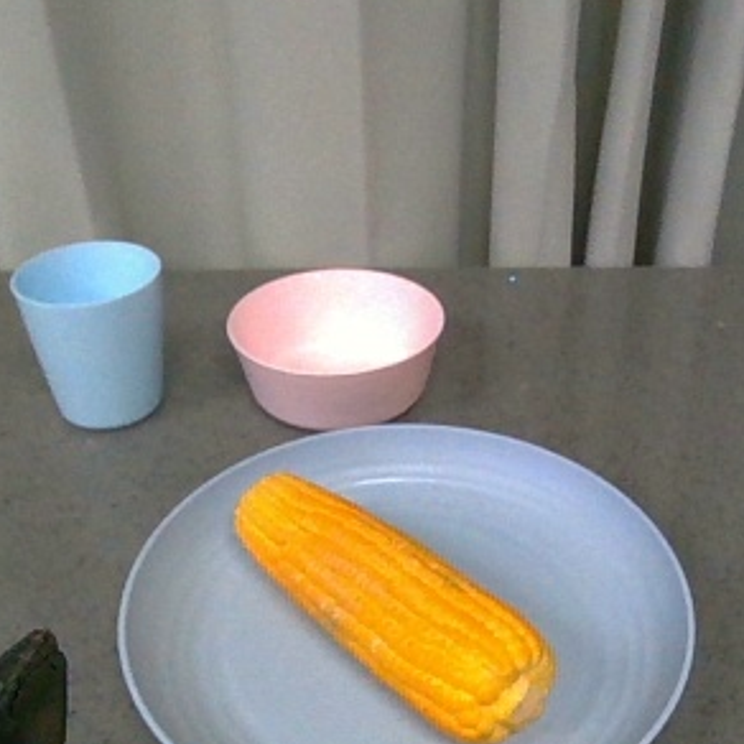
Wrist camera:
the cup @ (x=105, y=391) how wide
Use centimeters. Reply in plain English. About 6.6 cm, judging by the image.
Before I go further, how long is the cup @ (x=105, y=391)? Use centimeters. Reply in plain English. Roughly 10.1 cm.
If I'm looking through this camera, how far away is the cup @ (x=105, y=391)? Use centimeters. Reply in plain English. About 52.9 cm from the camera.
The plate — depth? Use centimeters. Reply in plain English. Around 38.4 cm.
